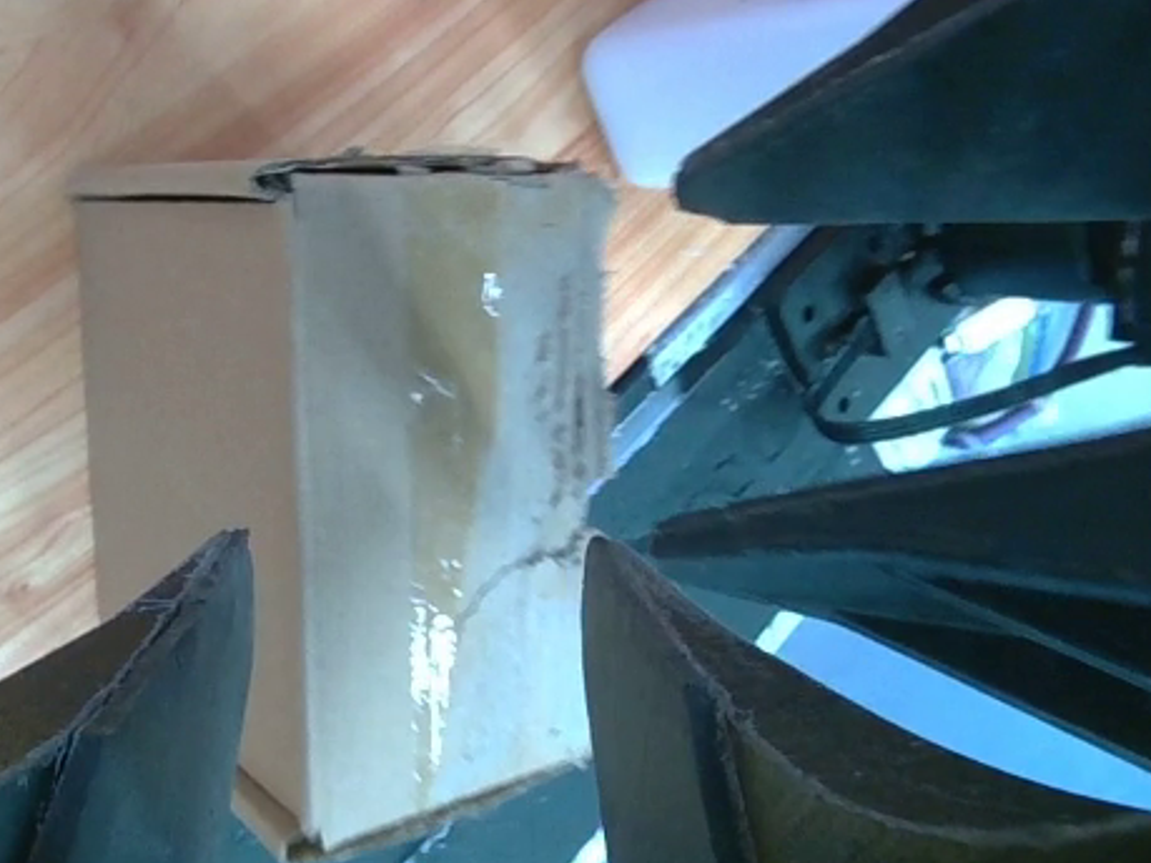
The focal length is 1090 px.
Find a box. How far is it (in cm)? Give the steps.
Pixel: (342, 382)
Endpoints: (341, 159), (375, 843)
Span in the image = √((375 - 341)² + (843 - 159)²) = 685 px
Physical span ≈ 11.0 cm
Depth = focal length · physical span / span in the image = 1090 · 11.0 / 685 = 17.5 cm
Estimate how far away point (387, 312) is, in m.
0.165
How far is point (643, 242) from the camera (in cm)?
33.1
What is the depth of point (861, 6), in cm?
23.6
